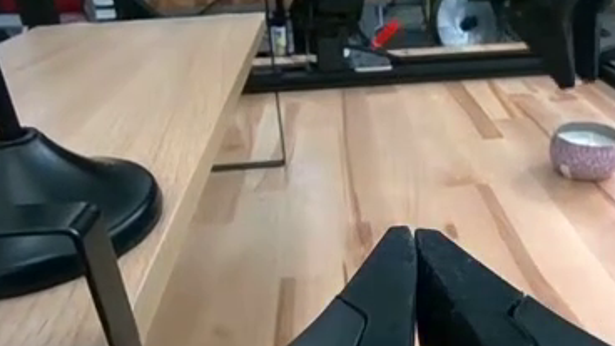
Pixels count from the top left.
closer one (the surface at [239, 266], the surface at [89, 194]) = The surface at [89, 194]
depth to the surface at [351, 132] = 0.599 m
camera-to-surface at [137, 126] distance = 0.250 m
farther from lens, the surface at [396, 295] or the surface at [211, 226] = The surface at [211, 226]
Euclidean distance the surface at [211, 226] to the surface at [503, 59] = 0.520 m
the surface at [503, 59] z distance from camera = 0.759 m
